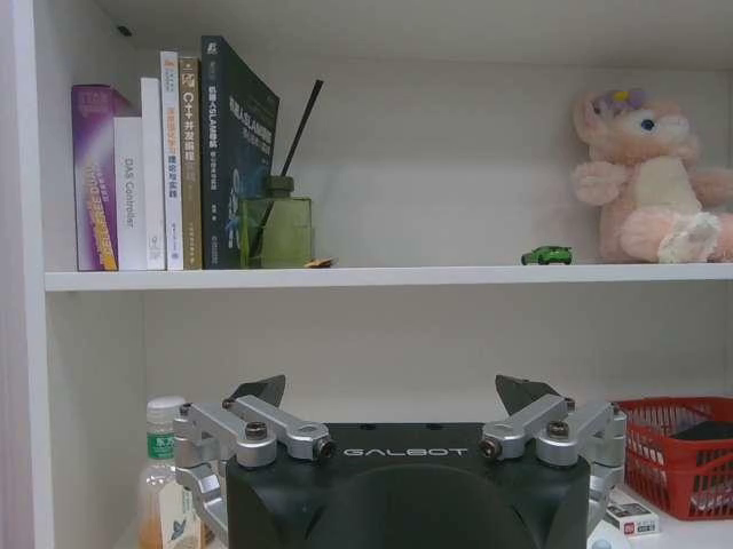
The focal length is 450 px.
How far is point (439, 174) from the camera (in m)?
0.710
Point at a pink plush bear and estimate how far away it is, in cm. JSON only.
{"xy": [641, 172], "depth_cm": 63.8}
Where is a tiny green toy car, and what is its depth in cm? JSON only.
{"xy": [546, 255], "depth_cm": 55.9}
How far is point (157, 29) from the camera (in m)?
0.601
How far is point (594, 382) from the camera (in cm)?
75.0
